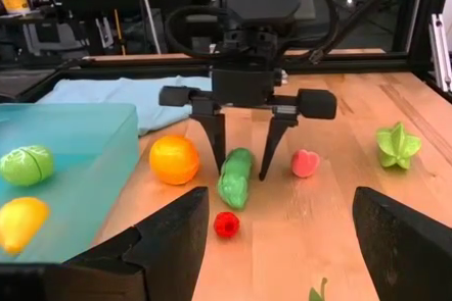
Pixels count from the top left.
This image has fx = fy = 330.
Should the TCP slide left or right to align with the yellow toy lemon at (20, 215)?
To bring the tool in line with the yellow toy lemon at (20, 215), nudge it left.
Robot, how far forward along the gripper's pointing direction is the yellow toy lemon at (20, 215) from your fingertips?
Counting only the direction the gripper points, the yellow toy lemon at (20, 215) is ahead of the jaw tips by 13.8 cm.
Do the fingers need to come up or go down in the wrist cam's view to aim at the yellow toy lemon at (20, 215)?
In the gripper's camera frame, the direction toward the yellow toy lemon at (20, 215) is down.
